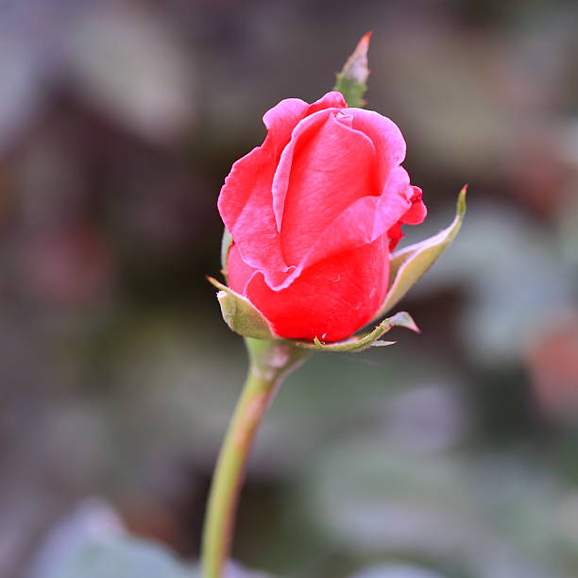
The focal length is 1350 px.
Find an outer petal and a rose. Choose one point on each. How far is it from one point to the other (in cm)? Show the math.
Outer petal: at (258, 181), depth ~ 20.8 cm
Rose: at (318, 216), depth ~ 20.0 cm
Offset across the image ~ 1.1 cm
Depth offset = 20.8 - 20.0 = 0.8 cm
Total distance = sqrt(offset across the image**2 + depth offset**2) = sqrt(1.1**2 + 0.8**2) = 1.4 cm
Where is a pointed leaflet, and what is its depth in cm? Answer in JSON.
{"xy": [419, 259], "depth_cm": 21.5}
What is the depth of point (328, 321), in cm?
20.8
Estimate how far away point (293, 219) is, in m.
0.20
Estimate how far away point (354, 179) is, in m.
0.20
